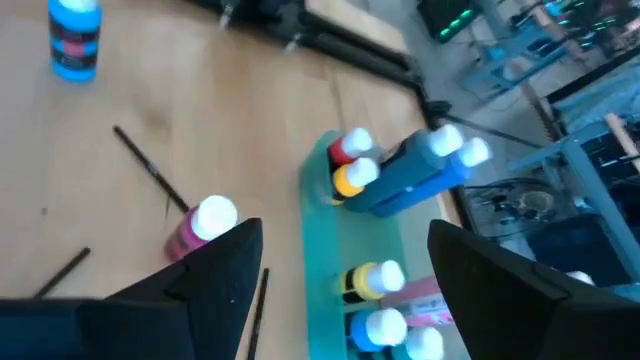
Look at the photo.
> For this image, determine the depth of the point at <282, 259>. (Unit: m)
Looks like 0.35 m.
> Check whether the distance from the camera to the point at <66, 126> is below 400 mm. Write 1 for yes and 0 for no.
1
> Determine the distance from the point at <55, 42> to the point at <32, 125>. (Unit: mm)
roughly 72 mm
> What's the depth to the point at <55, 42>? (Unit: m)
The point at <55, 42> sits about 0.27 m away.
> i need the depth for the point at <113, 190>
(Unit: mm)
Roughly 281 mm from the viewpoint.
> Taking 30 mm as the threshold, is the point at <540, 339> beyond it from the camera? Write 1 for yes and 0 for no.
1
